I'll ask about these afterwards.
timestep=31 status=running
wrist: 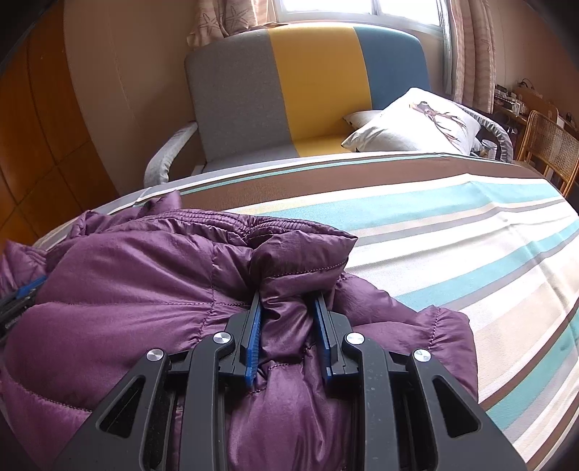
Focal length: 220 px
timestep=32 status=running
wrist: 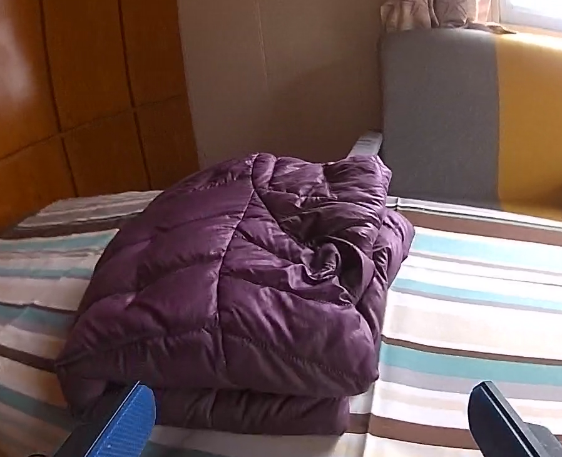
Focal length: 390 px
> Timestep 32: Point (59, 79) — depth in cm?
about 106.9 centimetres
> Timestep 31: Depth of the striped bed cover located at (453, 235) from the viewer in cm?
about 16.5 centimetres
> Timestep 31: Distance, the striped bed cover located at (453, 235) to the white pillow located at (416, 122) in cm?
about 50.3 centimetres
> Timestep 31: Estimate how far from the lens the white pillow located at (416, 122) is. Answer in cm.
about 48.8 centimetres
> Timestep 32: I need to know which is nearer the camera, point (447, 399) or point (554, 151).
point (447, 399)
